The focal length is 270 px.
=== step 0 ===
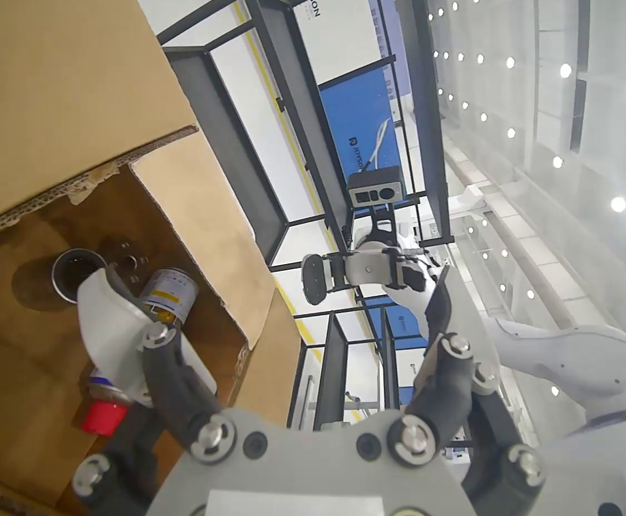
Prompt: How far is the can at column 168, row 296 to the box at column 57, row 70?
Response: 242 millimetres.

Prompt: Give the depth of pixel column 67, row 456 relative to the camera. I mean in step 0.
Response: 239 millimetres.

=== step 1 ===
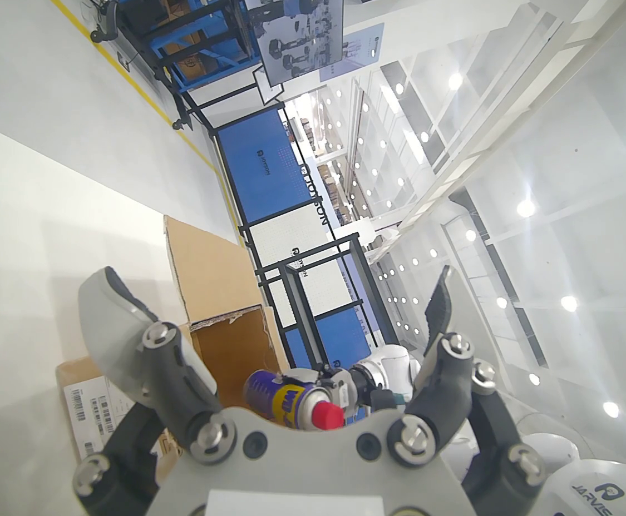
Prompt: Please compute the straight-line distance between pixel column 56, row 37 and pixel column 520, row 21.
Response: 5689 millimetres.

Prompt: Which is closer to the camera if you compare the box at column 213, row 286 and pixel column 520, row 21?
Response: The box at column 213, row 286.

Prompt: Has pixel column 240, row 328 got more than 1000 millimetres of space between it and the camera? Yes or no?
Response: No.

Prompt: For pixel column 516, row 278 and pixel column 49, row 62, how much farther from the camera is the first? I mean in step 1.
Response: 3469 millimetres.

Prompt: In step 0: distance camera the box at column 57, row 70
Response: 150 millimetres.

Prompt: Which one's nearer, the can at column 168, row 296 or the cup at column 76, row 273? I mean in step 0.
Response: The cup.

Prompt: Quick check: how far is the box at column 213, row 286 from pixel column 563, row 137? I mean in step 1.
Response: 5983 millimetres.

